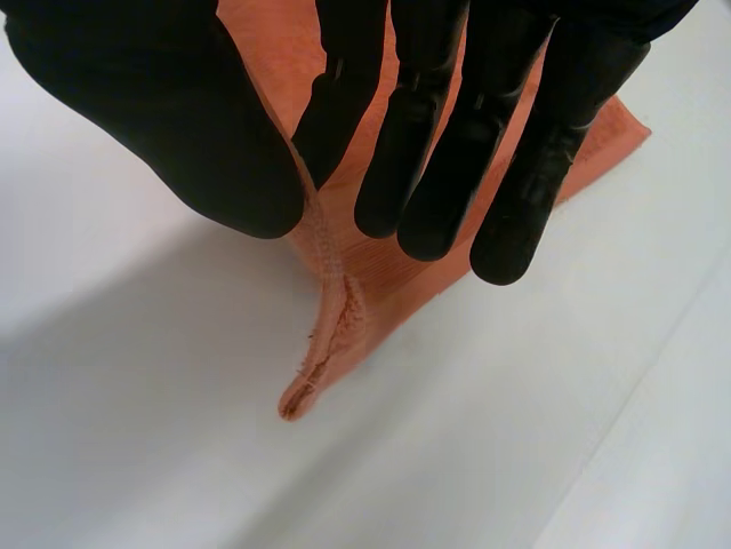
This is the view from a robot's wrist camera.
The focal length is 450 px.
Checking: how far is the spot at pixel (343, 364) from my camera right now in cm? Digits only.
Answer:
22.8
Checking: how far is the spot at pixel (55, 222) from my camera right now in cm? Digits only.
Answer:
21.0
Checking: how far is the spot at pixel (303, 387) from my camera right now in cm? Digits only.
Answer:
21.9
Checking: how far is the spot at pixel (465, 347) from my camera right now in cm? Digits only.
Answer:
25.4
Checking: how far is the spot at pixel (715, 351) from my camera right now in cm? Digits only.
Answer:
34.2
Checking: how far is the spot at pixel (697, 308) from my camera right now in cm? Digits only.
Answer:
34.5
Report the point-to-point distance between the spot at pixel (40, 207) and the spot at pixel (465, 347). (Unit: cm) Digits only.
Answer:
22.6
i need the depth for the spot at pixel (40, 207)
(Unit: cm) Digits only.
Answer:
20.9
